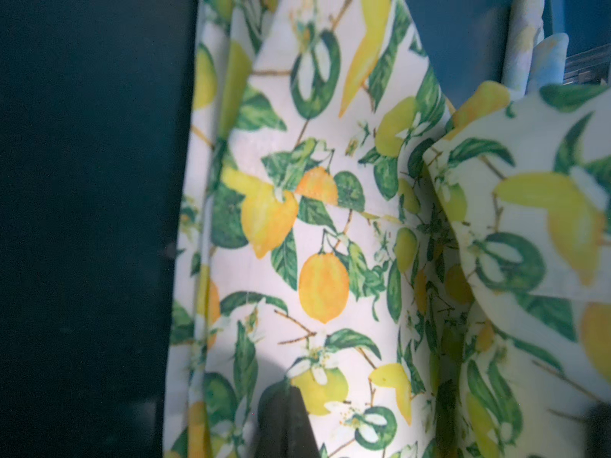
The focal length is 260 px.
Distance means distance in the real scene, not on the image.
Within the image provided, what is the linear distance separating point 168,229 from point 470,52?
0.773 feet

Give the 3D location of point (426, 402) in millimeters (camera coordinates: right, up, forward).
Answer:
(60, -81, 130)

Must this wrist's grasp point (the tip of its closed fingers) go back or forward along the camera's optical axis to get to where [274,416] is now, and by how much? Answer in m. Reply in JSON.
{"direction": "back", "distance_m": 0.023}

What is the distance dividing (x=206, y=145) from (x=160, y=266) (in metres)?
0.03

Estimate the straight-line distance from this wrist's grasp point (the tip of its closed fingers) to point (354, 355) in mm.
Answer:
30

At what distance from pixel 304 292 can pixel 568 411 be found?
94mm

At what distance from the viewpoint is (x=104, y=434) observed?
0.06 m

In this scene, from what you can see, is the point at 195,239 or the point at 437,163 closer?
the point at 195,239

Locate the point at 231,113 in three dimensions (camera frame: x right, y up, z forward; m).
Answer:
(-0.021, 0.030, 0.070)

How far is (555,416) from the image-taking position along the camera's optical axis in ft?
0.30

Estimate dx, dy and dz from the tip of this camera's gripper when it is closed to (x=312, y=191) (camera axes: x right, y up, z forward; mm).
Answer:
(9, 65, 0)

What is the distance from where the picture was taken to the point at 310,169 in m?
0.09

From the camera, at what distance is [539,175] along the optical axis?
0.296 feet

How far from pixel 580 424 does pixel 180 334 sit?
12.9cm

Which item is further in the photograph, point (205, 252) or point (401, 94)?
point (401, 94)

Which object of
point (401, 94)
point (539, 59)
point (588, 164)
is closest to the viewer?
point (588, 164)

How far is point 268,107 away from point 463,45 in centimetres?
18.2

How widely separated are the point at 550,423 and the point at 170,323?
12.9 centimetres

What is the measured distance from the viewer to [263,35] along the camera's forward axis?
7.4 cm

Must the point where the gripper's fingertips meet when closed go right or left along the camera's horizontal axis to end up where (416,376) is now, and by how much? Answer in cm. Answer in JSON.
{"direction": "right", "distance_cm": 6.1}

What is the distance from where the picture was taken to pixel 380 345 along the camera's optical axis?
0.12 m

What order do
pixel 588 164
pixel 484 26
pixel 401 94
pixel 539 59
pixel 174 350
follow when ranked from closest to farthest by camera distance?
1. pixel 174 350
2. pixel 588 164
3. pixel 401 94
4. pixel 484 26
5. pixel 539 59

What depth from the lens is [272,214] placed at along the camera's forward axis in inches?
3.19

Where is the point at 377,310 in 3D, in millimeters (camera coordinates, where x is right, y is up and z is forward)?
(32, -34, 117)

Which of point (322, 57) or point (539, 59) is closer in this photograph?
point (322, 57)

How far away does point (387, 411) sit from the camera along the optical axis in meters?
0.11

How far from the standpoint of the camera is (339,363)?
0.334 feet
